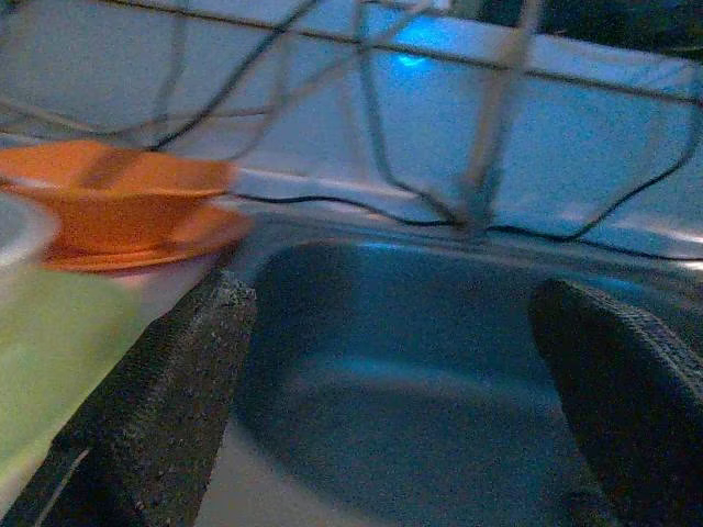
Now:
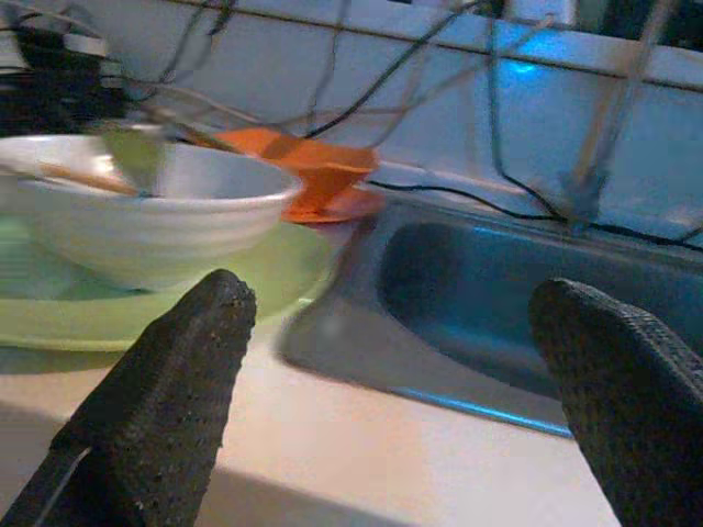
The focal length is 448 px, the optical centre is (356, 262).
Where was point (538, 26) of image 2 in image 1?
[413, 11]
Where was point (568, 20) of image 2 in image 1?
[444, 4]
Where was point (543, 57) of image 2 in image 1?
[422, 47]
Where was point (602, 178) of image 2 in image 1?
[494, 177]
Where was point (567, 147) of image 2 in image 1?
[456, 146]
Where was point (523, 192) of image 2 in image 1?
[415, 197]
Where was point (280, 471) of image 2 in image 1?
out of view
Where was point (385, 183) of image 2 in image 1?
[259, 197]
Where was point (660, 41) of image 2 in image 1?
[538, 28]
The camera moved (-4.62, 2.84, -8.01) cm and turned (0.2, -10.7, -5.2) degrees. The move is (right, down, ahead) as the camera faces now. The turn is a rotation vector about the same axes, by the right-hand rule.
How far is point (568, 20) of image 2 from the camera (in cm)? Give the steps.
Match in image 1: (444, 4)
Lens distortion: small
With the camera's turn undone = (444, 4) rotated by (-0.2, 10.7, 5.2) degrees = (560, 4)
Disparity in y = 4 - 20 = -16 px
Pixels from centre = 4 - 262 = -258 px
Depth = (focal length × move down - pixels from centre × move ahead) / disparity = (448 × 2.84 - (-258) × (-8.01)) / (-16) = (1272.32 - 2066.58) / (-16) = -794.26 / (-16) = 49.6 cm
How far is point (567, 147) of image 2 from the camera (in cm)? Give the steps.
Match in image 1: (456, 146)
Lens distortion: small
With the camera's turn undone = (456, 146) rotated by (-0.2, 10.7, 5.2) degrees = (560, 154)
Disparity in x = 560 - 567 = -7 px, too small to triangulate
Depth by eye ≈ 56.3 cm
